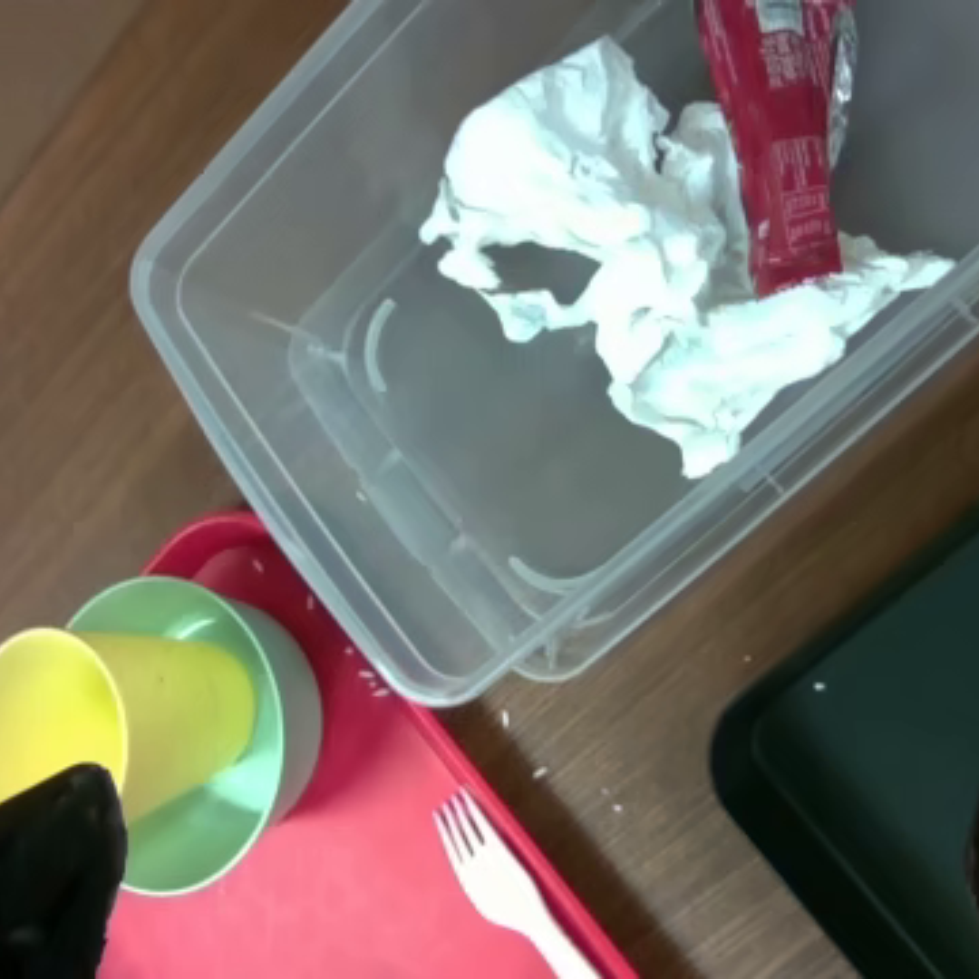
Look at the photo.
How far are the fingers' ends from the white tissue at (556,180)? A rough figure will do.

0.23 m

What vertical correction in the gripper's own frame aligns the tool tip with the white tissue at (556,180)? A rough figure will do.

up by 0.04 m

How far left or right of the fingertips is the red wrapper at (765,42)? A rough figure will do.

right by 0.07 m

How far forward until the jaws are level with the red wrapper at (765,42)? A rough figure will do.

0.26 m

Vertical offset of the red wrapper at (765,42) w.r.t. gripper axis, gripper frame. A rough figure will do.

up by 0.08 m

